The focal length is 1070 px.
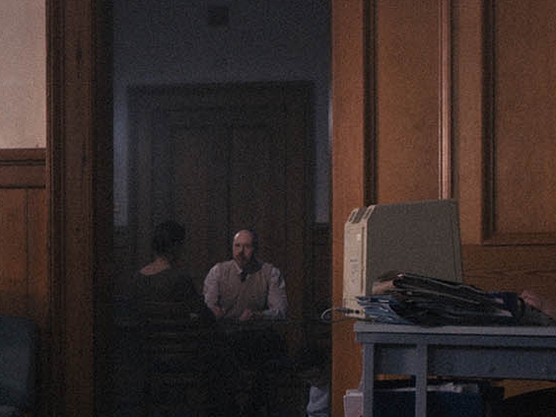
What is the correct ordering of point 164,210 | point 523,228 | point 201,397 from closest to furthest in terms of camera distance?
point 523,228 < point 201,397 < point 164,210

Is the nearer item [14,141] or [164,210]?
[14,141]

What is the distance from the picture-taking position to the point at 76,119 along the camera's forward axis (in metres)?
4.37

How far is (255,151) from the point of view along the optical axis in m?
7.77

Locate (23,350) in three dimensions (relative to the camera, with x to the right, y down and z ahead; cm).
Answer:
(-99, 55, 408)

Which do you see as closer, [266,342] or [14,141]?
[14,141]

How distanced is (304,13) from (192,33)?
81 cm

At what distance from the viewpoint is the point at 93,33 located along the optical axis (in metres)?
4.40

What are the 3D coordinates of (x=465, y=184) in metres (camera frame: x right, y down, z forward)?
(0.68, -0.08, 4.05)

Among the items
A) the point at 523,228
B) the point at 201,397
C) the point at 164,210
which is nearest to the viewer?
the point at 523,228

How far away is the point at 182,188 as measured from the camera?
7787mm

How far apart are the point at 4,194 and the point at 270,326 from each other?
2.21m

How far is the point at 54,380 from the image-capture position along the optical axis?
4.30m

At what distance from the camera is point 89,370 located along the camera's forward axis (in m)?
4.30

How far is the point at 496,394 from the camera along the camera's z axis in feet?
9.23

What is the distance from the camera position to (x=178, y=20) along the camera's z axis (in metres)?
7.94

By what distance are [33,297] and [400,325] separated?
2264mm

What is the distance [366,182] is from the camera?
4110 mm

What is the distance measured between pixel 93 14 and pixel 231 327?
2.25 metres

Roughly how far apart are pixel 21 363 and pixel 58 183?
0.76 meters

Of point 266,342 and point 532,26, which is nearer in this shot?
point 532,26

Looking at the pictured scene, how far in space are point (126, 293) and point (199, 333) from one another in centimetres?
191

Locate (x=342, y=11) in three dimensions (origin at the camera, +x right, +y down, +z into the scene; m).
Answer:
(0.24, -0.74, 4.18)
